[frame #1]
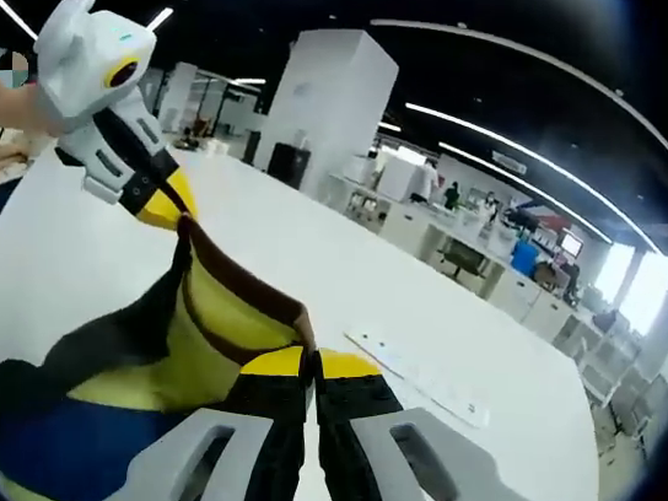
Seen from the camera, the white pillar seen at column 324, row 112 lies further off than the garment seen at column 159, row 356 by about 237 cm.
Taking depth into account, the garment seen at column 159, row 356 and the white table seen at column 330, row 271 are 44 cm apart.
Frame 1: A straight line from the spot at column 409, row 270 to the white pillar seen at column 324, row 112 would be 240 cm long.
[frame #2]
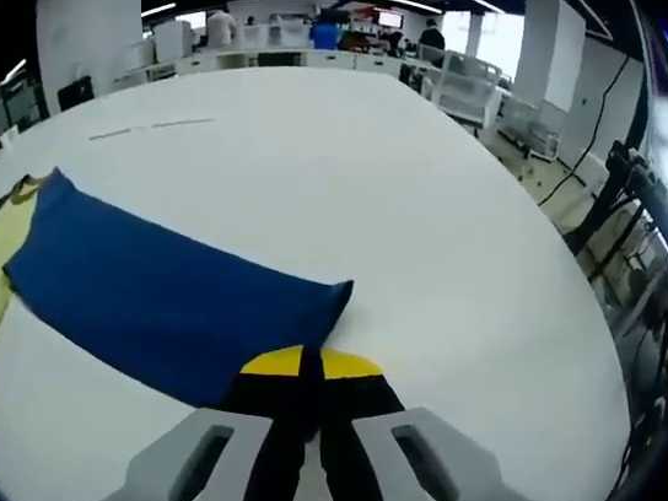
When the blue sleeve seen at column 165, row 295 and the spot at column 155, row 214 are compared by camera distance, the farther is the spot at column 155, row 214.
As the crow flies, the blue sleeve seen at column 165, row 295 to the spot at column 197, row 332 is 3 cm.
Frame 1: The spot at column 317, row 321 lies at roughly 42 cm from the camera.
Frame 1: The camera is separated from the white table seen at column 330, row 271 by 60 cm.
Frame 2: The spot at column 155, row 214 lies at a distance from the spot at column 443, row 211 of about 25 cm.
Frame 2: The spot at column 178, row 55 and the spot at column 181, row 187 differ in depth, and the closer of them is the spot at column 181, row 187.
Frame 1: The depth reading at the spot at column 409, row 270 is 79 cm.
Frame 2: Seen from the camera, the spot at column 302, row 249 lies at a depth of 17 cm.
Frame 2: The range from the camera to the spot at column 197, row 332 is 12 cm.
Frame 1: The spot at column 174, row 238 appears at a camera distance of 46 cm.
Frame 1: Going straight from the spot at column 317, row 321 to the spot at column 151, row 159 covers 34 cm.
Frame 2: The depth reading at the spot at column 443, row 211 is 21 cm.
